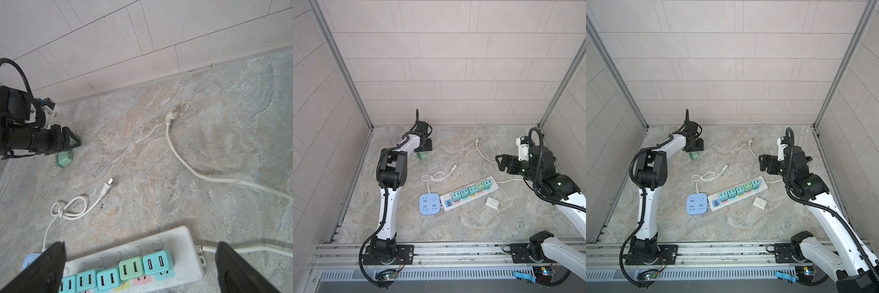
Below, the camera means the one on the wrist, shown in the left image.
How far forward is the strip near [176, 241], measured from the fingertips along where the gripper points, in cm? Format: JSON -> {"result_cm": 13.9}
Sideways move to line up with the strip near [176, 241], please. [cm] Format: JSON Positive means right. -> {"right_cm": 6.9}
